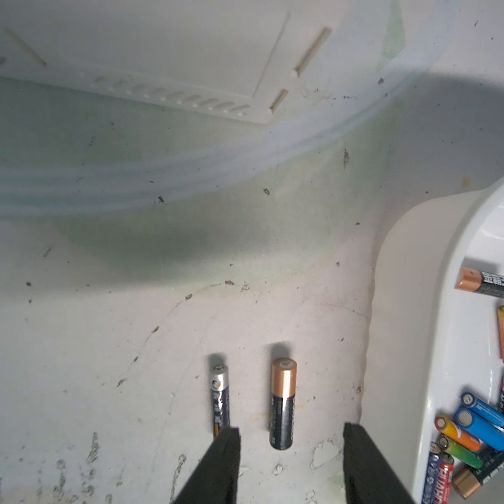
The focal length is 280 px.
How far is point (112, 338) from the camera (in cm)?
13.9
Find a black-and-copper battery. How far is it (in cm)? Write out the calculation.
Pixel: (283, 403)
Edges: (280, 450), (284, 357)
Apparent span = √((284 - 280)² + (450 - 357)²) = 93 px
True span ≈ 5.1 cm
Depth = focal length × true span / apparent span = 280 × 5.1 / 93 = 15.4 cm
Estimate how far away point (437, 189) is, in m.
0.172
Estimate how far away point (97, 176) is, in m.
0.124
